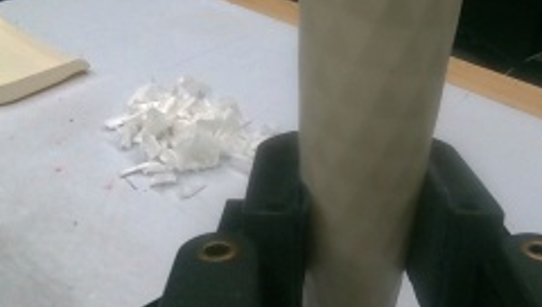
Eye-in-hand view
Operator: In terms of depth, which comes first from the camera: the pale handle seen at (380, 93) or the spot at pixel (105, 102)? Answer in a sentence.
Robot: Between the pale handle seen at (380, 93) and the spot at pixel (105, 102), the one more in the foreground is the pale handle seen at (380, 93).
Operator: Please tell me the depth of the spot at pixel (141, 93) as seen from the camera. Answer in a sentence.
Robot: Seen from the camera, the spot at pixel (141, 93) lies at a depth of 17 in.
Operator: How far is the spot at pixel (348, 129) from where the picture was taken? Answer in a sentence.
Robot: The camera is separated from the spot at pixel (348, 129) by 3 in.
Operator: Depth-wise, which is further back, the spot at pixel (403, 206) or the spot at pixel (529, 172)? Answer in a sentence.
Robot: Of the spot at pixel (403, 206) and the spot at pixel (529, 172), the one with the larger depth is the spot at pixel (529, 172).
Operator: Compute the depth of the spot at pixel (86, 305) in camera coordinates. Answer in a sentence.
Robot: In this image, the depth of the spot at pixel (86, 305) is roughly 11 in.
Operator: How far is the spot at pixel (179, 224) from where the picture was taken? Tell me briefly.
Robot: The depth of the spot at pixel (179, 224) is 12 in.
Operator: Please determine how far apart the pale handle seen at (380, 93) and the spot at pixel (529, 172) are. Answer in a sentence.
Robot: The pale handle seen at (380, 93) and the spot at pixel (529, 172) are 14 in apart.
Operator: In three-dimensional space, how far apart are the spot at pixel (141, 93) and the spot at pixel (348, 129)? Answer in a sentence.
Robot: The Euclidean distance from the spot at pixel (141, 93) to the spot at pixel (348, 129) measures 15 in.
